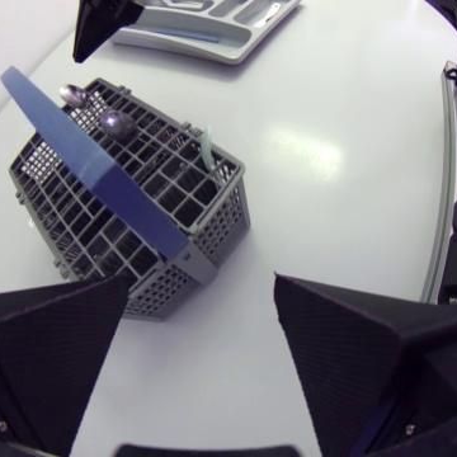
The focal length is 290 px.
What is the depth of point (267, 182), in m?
0.325
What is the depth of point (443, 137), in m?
0.293
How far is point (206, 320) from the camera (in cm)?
27.8
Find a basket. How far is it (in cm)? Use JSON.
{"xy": [98, 246], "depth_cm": 20.2}
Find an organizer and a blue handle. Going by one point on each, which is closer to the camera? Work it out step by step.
Organizer: at (208, 29), depth ≈ 44.8 cm
Blue handle: at (89, 163), depth ≈ 11.3 cm
Depths: 11.3 < 44.8
Answer: blue handle
